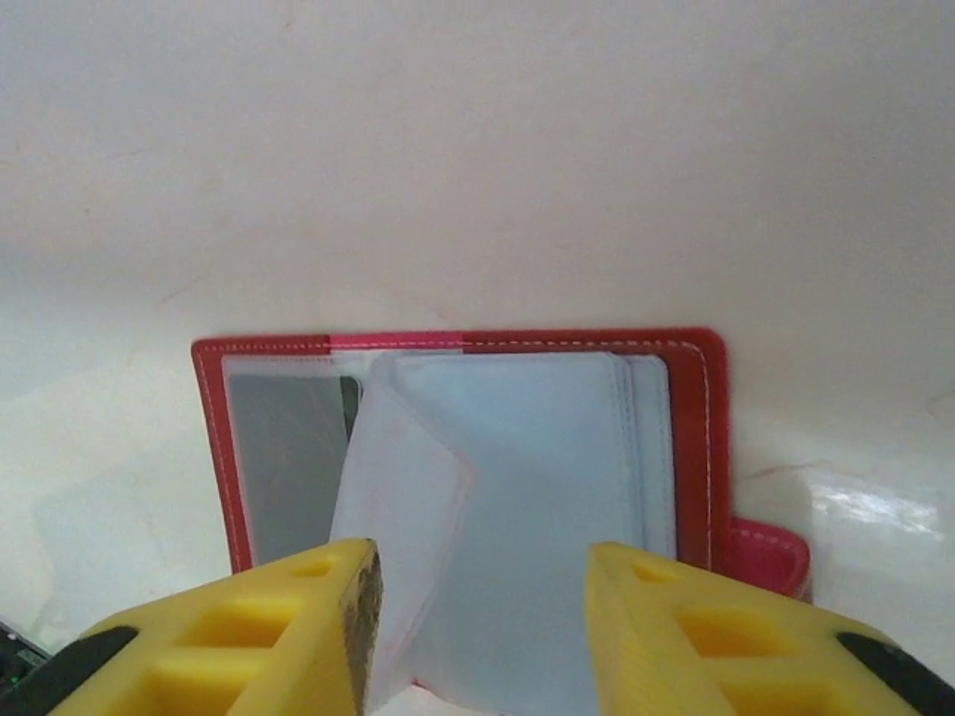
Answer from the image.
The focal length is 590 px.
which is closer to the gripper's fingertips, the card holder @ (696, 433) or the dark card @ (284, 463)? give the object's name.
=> The card holder
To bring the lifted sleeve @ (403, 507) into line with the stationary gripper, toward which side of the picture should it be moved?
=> Right
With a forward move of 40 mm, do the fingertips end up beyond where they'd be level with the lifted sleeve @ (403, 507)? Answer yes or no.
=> No
